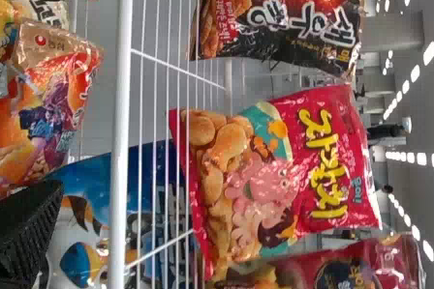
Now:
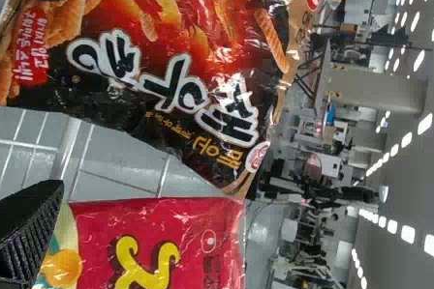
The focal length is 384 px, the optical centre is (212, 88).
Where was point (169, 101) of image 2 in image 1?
[306, 29]
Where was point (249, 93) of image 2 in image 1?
[346, 15]
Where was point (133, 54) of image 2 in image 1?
[282, 8]
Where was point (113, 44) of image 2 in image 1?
[271, 6]
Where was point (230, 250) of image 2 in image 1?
[353, 111]
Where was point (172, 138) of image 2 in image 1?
[304, 56]
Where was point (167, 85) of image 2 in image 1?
[304, 21]
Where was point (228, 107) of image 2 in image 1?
[338, 25]
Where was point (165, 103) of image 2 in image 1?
[304, 32]
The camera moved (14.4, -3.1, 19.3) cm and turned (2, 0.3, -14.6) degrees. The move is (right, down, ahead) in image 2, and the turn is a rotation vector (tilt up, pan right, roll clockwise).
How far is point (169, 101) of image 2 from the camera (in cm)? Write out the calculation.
Same point in image 1: (306, 29)
Lens distortion: small
Without the rotation = (306, 29) rotated by (-2, -0.3, 14.6) degrees = (314, 68)
Disparity in x = 314 - 169 = 145 px
Pixels from centre = 314 - 212 = 102 px
Depth = (focal length · move right - pixels from centre · move ahead) / disparity = (384 · 14.4 - 102 · 19.3) / 145 = (5529.6 - 1968.6) / 145 = 3561 / 145 = 24.6 cm
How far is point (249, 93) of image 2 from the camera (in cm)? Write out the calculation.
Same point in image 1: (346, 15)
Lens distortion: small
Without the rotation = (346, 15) rotated by (-2, -0.3, 14.6) degrees = (355, 64)
Disparity in x = 355 - 249 = 106 px
Pixels from centre = 355 - 212 = 143 px
Depth = (focal length · move right - pixels from centre · move ahead) / disparity = (384 · 14.4 - 143 · 19.3) / 106 = (5529.6 - 2759.9) / 106 = 2769.7 / 106 = 26.1 cm
